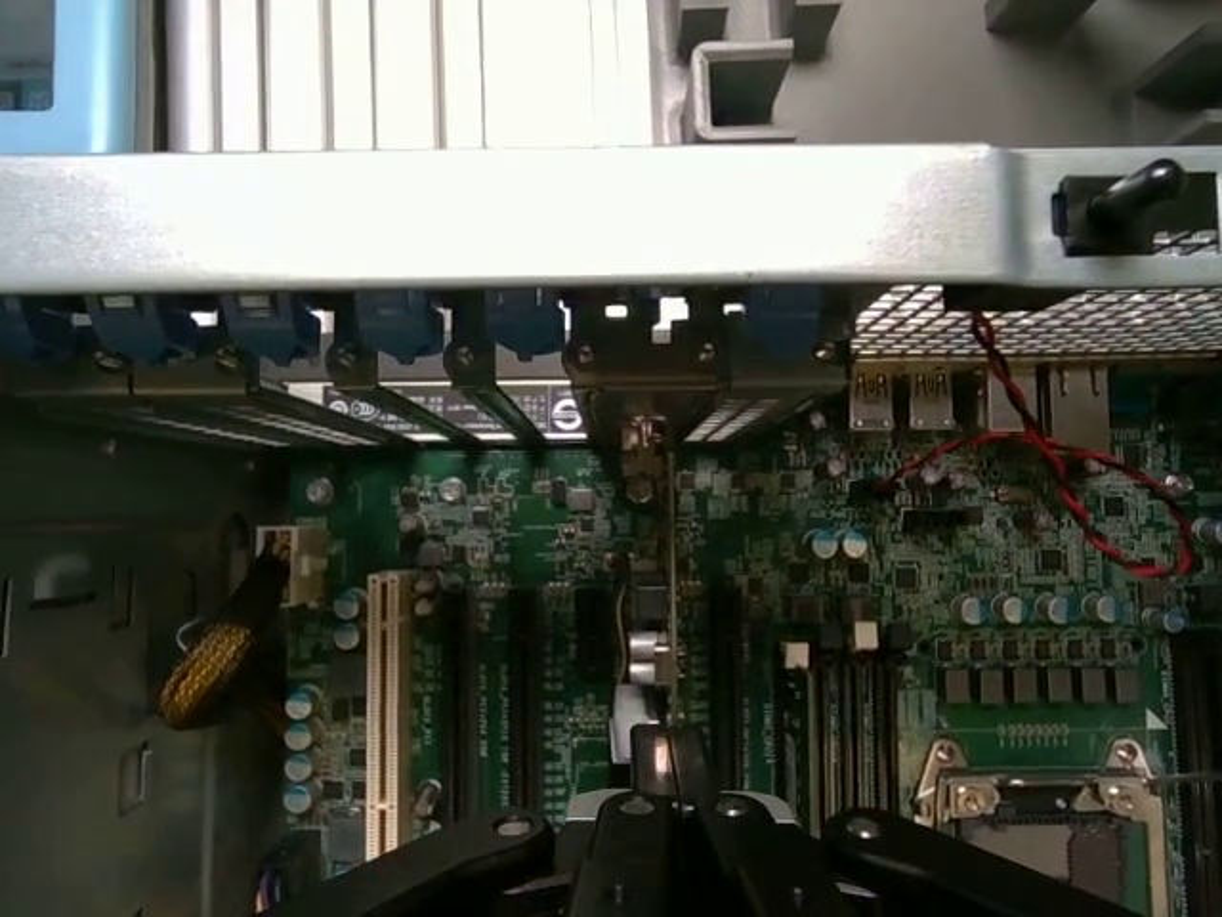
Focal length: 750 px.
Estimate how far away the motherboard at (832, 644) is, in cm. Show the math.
Real span ≈ 28.1 cm
Edges: (285, 619), (1187, 661)
Span in the image = √((1187 − 285)² + (661 − 619)²) = 903 px
Depth = focal length × real span ÷ span in the image = 750 × 28.1 ÷ 903 = 23.3 cm
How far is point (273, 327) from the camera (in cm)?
11.6
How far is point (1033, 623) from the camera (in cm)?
23.2
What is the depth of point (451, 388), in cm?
13.9
